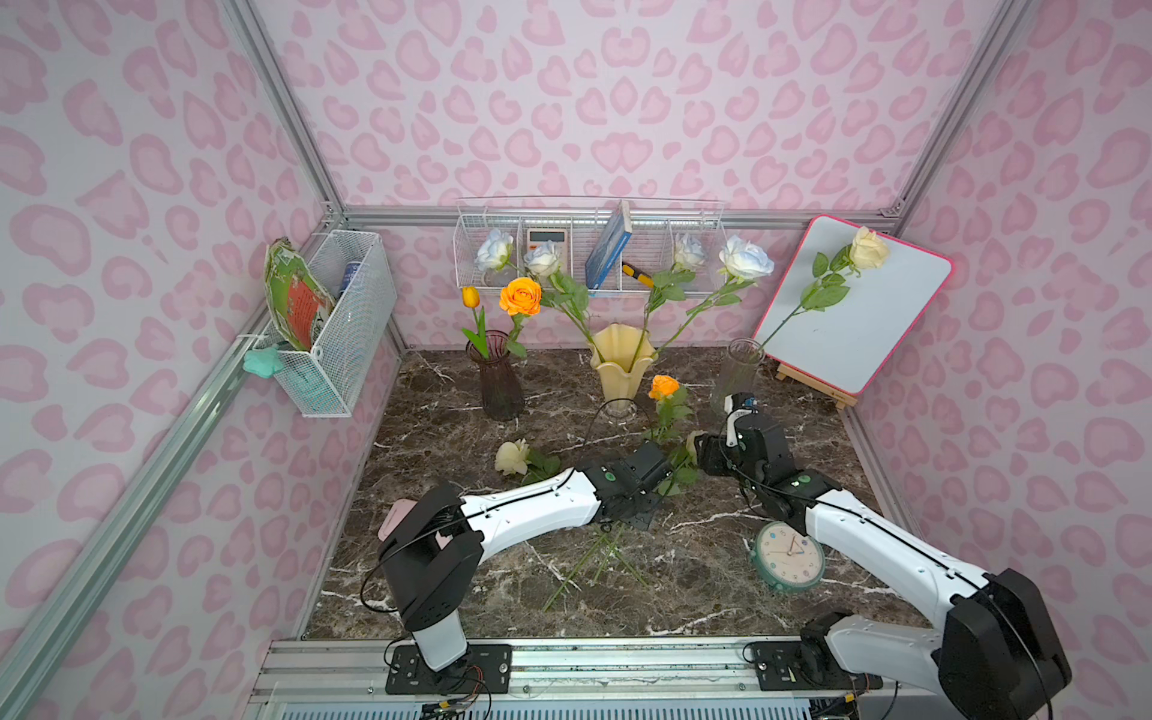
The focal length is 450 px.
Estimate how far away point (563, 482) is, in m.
0.572
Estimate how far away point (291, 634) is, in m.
0.832
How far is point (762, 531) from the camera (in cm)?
86.4
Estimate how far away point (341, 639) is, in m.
0.785
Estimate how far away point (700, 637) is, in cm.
78.7
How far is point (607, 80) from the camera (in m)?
0.798
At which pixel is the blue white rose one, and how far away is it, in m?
(494, 253), 0.805 m
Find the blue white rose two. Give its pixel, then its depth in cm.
(688, 252), 83.8 cm
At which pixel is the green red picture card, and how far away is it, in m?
(295, 297), 0.762 m
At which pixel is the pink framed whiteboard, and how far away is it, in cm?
(863, 344), 96.7 cm
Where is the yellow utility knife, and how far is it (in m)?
(641, 278), 0.991 m
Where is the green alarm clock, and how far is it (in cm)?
(786, 565), 82.8 cm
